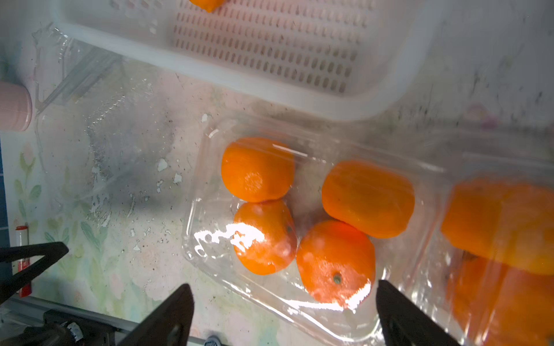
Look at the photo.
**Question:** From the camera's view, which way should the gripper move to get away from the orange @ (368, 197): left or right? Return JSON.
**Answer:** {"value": "left"}

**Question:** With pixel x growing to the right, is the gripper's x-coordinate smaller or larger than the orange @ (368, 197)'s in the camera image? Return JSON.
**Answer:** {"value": "smaller"}

